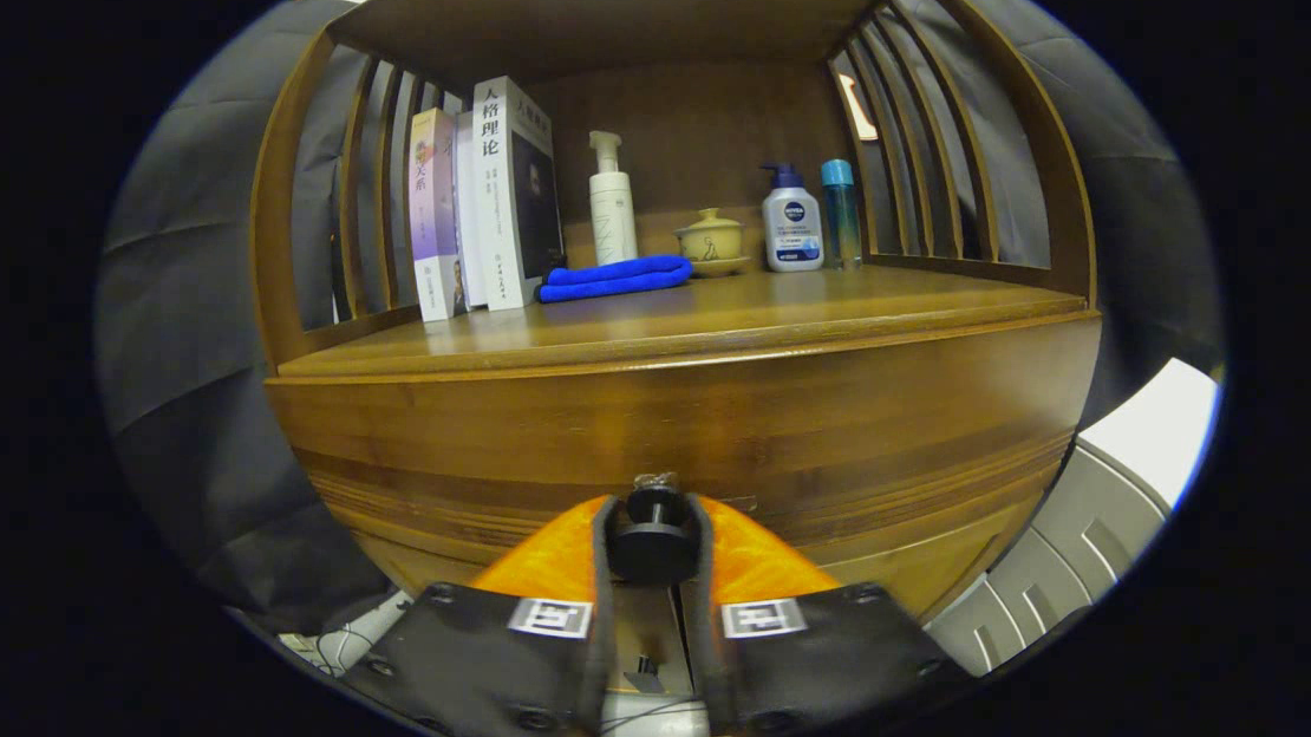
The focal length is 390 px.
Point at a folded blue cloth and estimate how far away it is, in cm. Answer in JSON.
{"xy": [613, 278], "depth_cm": 33.1}
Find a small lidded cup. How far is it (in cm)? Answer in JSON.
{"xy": [709, 239], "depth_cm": 38.0}
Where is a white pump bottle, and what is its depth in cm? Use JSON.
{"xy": [613, 201], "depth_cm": 36.4}
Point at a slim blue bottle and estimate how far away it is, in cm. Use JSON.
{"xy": [839, 210], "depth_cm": 37.2}
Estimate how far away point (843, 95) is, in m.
0.375
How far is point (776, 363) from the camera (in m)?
0.138
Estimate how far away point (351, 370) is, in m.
0.160
